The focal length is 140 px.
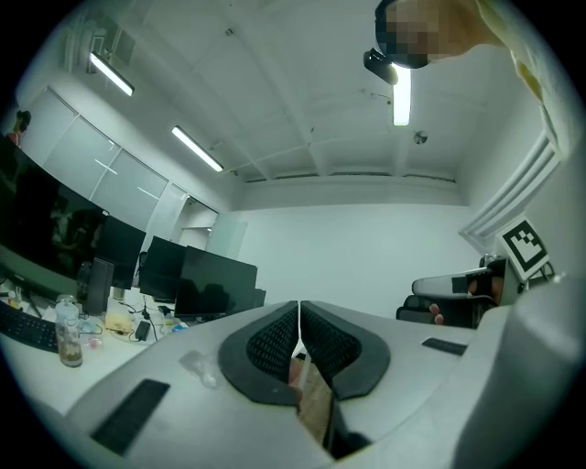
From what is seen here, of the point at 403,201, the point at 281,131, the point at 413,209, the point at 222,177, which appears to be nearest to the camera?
the point at 413,209

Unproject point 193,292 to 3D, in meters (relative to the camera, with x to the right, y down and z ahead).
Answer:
(-0.518, 0.304, 0.582)

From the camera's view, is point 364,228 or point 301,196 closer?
point 364,228

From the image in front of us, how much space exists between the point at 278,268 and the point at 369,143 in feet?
8.902

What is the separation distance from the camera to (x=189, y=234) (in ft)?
9.556

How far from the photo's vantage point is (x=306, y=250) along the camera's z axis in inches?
87.73

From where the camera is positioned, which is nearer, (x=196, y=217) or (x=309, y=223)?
(x=309, y=223)

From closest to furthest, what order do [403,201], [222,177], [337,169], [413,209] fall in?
1. [413,209]
2. [403,201]
3. [337,169]
4. [222,177]

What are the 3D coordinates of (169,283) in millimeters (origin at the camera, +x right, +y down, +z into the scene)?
(-711, 286, 601)

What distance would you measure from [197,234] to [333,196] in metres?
3.352

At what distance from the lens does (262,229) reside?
2.802 meters

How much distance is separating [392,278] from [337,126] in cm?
244.7

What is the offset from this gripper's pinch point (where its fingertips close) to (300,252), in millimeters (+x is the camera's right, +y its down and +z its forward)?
(86, 261, 2145)

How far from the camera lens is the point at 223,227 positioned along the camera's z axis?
305.7 cm

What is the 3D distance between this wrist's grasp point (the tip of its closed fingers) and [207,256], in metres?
0.767

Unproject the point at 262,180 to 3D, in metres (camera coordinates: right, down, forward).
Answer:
(-0.928, -1.489, 3.726)

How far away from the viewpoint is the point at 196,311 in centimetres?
57.3

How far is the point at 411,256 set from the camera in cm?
158.8

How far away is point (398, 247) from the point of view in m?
1.705

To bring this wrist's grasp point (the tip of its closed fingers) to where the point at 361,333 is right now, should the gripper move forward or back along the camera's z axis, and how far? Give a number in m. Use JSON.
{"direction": "back", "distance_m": 0.054}

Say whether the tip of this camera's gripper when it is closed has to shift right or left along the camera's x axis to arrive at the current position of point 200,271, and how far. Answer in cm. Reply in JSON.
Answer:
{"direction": "left", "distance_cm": 51.1}

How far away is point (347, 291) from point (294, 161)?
9.368ft

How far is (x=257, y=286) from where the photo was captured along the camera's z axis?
7.502ft

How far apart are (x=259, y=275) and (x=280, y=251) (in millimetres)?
574

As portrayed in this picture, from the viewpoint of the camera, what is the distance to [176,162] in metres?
2.168

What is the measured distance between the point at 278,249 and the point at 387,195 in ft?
7.243

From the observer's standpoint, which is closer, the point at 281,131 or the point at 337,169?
the point at 281,131
